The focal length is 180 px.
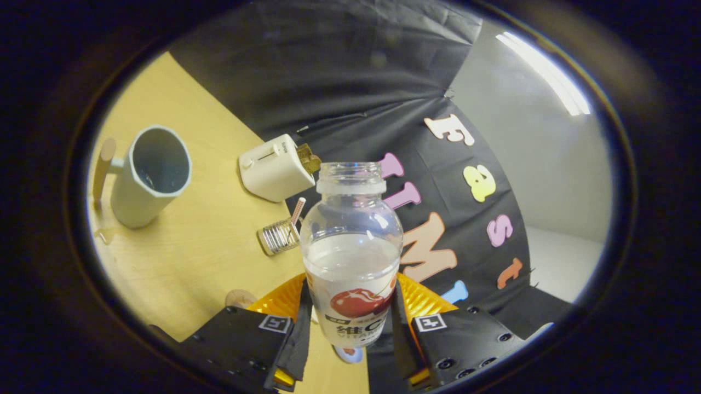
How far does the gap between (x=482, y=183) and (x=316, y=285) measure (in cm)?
111.3

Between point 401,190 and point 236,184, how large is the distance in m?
0.695

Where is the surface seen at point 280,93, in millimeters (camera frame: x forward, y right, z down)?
(647, -359, -607)

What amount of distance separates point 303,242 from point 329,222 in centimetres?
2.3

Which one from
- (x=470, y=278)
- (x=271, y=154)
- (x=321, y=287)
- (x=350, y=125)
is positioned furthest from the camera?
(x=350, y=125)

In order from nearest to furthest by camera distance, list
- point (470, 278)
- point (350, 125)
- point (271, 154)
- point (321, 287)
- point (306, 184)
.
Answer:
point (321, 287)
point (271, 154)
point (306, 184)
point (470, 278)
point (350, 125)

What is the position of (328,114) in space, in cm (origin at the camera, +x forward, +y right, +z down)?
(90.6, -15.4, -59.5)

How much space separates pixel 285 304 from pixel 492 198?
1.153 metres

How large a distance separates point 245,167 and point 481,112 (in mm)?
1531

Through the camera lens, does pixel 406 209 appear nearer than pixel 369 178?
No

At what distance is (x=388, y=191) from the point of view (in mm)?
843

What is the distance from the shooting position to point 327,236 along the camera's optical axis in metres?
0.092

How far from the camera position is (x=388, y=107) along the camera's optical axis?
0.997m

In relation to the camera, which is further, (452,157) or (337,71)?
(452,157)

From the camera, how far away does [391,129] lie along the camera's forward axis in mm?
955

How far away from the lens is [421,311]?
8.1cm

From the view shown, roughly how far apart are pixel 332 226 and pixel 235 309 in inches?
3.13

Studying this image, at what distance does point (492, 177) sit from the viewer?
88.3cm

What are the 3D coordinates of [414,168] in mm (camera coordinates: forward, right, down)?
(875, 302, -209)

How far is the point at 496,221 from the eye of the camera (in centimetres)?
81.3

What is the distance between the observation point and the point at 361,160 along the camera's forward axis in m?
0.895

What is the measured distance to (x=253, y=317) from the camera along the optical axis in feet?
0.201
